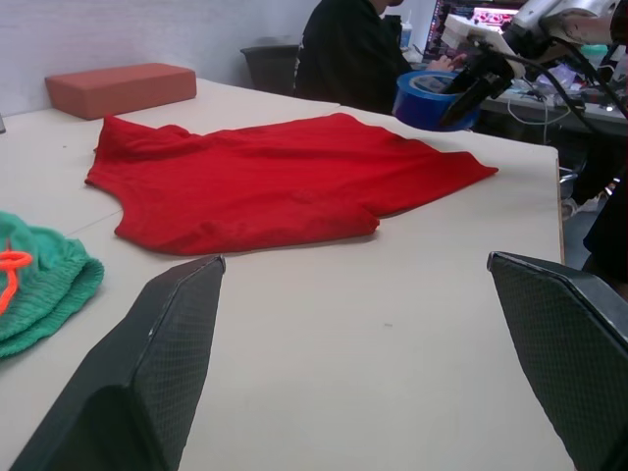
Estimate the true distance between the surface at (70, 351) and the surface at (599, 394). No need to be exact. -> 267 millimeters.
Ranking the surface at (70, 351) and the surface at (314, 258) by distance from the camera, which comes out farther? -> The surface at (314, 258).
how far away is the surface at (599, 394) from the camera in this shot
No need to be exact. -> 61 millimeters.
The surface at (61, 307) vs the surface at (584, 331): is the first one nearer the camera? -> Nope.
Is the surface at (338, 117) less than 1000 millimeters away from where the picture was taken? -> Yep.
